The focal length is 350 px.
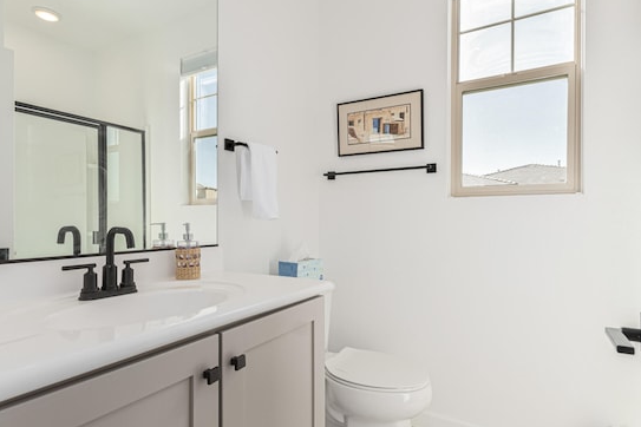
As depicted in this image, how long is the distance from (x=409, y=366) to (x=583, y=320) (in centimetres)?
78

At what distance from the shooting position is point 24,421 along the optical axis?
20.1 inches

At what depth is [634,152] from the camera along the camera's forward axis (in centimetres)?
139

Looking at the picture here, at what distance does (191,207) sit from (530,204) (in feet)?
4.94

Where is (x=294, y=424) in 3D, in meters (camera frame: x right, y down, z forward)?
(-0.07, 0.62, 1.05)

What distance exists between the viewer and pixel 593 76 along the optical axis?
147 centimetres

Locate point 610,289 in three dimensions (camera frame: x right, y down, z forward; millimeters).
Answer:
(1227, 321, 1436)

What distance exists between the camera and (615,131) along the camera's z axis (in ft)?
4.68

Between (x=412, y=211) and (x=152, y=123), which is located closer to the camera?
(x=152, y=123)

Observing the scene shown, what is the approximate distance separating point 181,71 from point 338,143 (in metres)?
0.97

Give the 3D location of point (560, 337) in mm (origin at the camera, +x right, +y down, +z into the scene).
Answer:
(1072, 556, 1534)

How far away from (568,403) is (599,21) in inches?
66.0

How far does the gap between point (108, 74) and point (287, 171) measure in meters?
0.97

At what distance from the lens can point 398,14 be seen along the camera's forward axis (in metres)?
1.93

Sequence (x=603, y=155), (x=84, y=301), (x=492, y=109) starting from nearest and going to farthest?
(x=84, y=301) → (x=603, y=155) → (x=492, y=109)

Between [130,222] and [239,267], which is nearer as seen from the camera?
[130,222]

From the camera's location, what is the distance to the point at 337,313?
6.96ft

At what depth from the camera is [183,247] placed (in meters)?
1.33

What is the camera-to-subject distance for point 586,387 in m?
1.48

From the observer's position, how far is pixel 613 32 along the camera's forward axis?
143 centimetres

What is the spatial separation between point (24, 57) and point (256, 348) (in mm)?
1010

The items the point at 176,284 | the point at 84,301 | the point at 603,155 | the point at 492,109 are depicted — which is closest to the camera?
the point at 84,301
